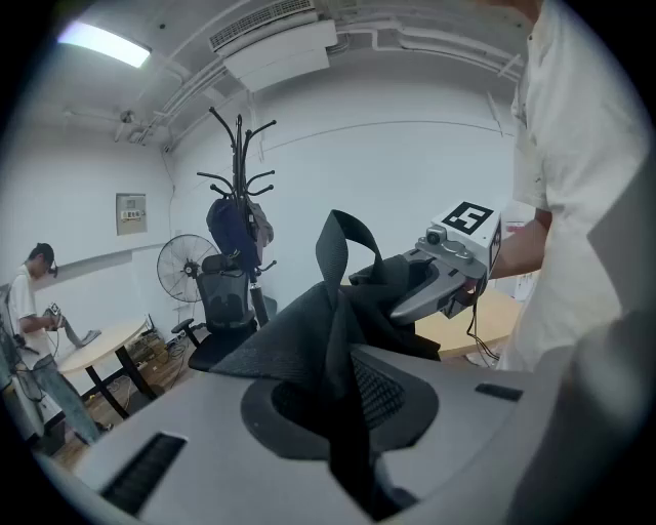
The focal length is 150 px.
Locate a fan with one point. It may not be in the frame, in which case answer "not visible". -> (185, 269)
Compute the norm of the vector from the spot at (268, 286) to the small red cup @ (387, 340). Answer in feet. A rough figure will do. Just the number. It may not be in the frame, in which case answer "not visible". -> not visible
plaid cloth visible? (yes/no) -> No.
